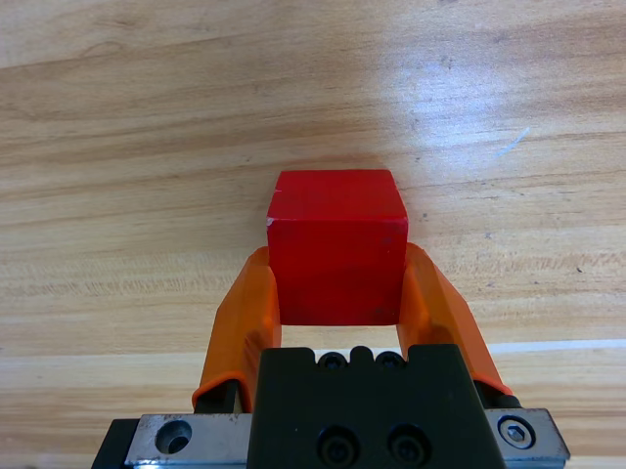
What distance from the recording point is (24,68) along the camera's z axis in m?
0.132

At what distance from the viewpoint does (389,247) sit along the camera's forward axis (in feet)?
0.371

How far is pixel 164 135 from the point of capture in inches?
5.53

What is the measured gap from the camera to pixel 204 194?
152 mm

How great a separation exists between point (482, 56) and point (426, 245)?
7.0 cm

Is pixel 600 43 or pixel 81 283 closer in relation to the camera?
pixel 600 43

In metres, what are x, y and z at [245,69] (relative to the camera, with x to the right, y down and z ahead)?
(-0.022, -0.056, 0.127)

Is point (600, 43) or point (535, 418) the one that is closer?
point (535, 418)

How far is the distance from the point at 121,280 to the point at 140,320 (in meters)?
0.025

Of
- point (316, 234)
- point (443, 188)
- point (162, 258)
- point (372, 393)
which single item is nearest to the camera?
point (372, 393)

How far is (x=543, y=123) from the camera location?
5.05 inches

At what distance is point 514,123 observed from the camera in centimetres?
12.9

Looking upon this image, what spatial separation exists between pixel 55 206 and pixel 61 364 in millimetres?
103

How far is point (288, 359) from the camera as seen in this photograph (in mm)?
78

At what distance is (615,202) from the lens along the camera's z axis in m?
0.140

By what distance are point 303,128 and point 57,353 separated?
0.599 ft

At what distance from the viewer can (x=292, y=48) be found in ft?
0.402

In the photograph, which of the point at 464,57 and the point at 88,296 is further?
the point at 88,296

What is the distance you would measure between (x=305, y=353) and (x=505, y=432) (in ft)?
0.135

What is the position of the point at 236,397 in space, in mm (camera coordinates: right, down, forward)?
(-17, 36, 86)

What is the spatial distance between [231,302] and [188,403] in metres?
0.142

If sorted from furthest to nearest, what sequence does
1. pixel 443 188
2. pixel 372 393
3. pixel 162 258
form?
1. pixel 162 258
2. pixel 443 188
3. pixel 372 393

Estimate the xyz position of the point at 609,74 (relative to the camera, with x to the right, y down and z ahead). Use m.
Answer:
(0.093, -0.051, 0.119)
